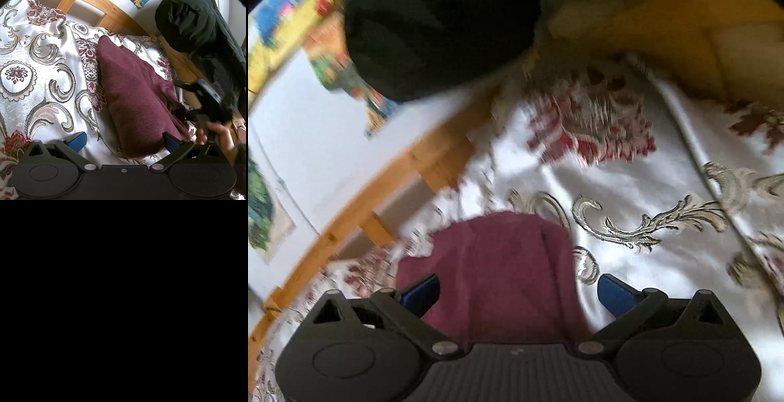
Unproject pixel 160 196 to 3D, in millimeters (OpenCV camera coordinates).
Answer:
(16, 39, 38)

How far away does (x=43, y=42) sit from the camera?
0.486 ft

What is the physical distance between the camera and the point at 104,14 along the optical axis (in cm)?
35.2

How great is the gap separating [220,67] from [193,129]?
0.321 metres

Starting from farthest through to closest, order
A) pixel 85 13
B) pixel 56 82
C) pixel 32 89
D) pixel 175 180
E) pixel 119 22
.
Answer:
pixel 119 22, pixel 85 13, pixel 56 82, pixel 32 89, pixel 175 180

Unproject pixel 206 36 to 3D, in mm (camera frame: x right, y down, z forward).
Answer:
(314, -268, 297)

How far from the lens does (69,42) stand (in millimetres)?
181

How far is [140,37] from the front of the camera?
45.2 cm

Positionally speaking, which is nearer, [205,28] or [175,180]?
[175,180]

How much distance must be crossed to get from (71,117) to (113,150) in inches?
3.02

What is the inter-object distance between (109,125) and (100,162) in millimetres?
66

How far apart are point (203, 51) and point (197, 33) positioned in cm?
13.1

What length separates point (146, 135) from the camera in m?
0.140

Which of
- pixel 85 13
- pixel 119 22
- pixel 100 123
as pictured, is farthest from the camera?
pixel 119 22

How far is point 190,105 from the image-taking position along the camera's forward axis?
0.496m

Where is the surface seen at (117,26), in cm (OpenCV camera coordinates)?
(-3.0, -35.6, 42.4)

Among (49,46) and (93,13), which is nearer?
(49,46)

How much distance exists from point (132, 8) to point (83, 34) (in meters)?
0.363

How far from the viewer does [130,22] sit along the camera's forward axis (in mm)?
436

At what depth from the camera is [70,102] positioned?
149mm

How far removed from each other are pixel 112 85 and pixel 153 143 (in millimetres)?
107

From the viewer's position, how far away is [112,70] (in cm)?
19.2

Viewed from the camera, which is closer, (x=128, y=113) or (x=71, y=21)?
(x=128, y=113)
